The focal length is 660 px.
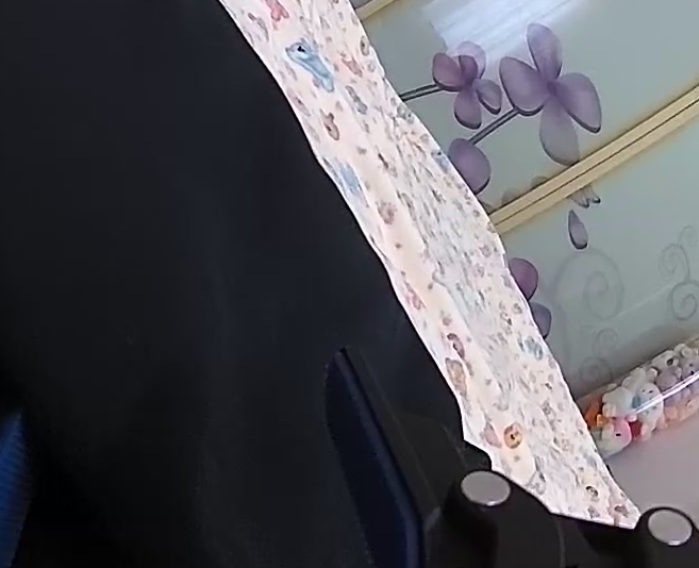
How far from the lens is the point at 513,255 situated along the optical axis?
7.547 feet

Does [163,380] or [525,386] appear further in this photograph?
[525,386]

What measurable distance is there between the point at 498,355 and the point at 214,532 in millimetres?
850

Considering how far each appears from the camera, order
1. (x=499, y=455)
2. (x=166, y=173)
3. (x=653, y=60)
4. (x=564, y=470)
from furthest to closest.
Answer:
1. (x=653, y=60)
2. (x=564, y=470)
3. (x=499, y=455)
4. (x=166, y=173)

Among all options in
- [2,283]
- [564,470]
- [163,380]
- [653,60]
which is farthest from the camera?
[653,60]

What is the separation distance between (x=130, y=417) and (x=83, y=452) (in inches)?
0.47

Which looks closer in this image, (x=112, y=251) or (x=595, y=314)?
(x=112, y=251)

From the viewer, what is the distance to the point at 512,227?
2270 millimetres

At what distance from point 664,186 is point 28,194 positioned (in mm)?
2411

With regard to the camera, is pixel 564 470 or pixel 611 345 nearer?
pixel 564 470

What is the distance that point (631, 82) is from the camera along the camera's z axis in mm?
2066

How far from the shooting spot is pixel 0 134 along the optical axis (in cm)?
10.9

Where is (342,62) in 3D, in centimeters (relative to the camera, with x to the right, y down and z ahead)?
(-0.3, -25.5, 72.9)

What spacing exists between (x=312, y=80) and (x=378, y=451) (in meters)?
0.47

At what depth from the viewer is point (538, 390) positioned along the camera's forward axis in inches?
44.21

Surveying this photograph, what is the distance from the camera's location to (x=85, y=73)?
138 mm

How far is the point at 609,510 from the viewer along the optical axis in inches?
47.18

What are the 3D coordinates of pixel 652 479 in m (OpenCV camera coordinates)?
(1.048, 0.664, 1.974)

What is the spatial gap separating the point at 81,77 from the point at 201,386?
0.08m

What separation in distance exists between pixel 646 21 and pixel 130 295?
7.679 feet

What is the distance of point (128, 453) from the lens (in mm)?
109

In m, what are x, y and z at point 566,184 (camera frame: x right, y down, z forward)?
(0.776, -0.324, 2.203)

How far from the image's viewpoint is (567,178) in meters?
2.20
